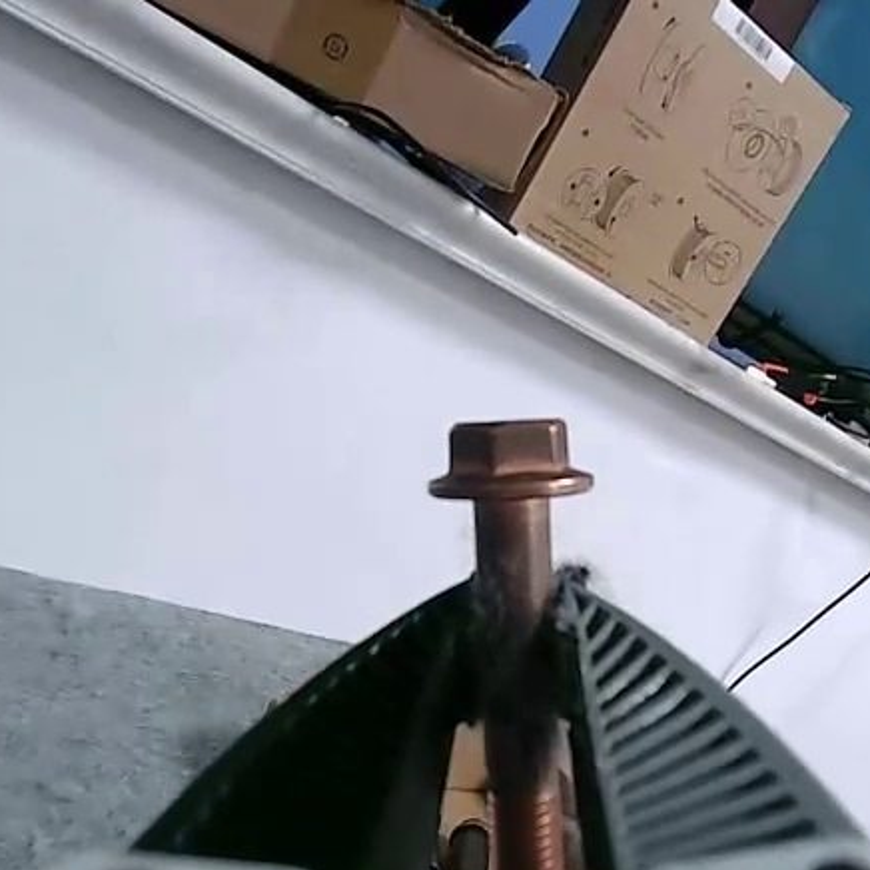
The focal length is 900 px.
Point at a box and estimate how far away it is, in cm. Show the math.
Location: (687, 148)
Edge pixels: (549, 70), (786, 215)
Apparent span = √((786 - 549)² + (215 - 70)²) = 278 px
True span ≈ 17.8 cm
Depth = focal length × true span / apparent span = 900 × 17.8 / 278 = 57.6 cm
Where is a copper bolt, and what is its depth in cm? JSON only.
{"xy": [509, 467], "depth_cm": 12.7}
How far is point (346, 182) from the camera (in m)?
0.424
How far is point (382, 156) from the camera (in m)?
0.418
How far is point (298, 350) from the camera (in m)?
0.473
